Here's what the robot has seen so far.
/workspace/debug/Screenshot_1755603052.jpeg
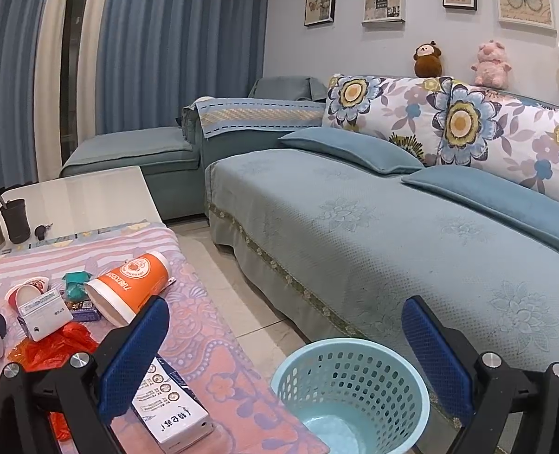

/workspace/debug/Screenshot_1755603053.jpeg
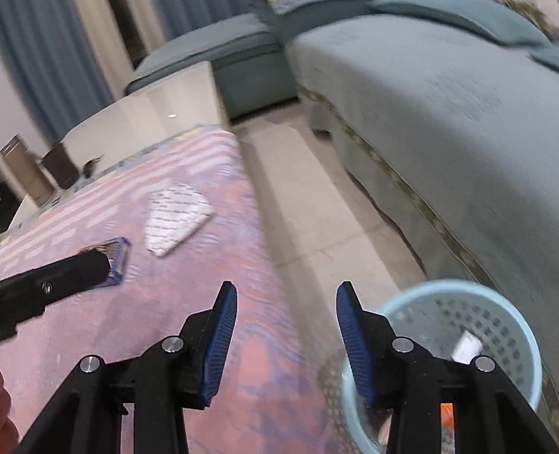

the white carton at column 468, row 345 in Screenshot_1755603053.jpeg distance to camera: 0.345 m
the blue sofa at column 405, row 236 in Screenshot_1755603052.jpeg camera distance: 0.561 m
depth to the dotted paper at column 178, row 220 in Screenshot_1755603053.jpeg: 0.324 m
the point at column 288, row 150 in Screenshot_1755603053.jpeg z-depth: 1.088 m
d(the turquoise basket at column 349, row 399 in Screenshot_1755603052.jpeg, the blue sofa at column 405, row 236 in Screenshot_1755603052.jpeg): 0.388 m
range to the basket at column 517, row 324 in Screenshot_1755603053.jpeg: 0.270 m
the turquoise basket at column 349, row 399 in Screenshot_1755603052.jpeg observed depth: 0.550 m
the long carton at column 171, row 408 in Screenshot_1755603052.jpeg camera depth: 0.203 m
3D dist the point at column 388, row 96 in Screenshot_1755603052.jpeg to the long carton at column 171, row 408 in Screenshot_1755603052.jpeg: 1.246 m
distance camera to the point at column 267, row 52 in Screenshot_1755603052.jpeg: 2.293 m
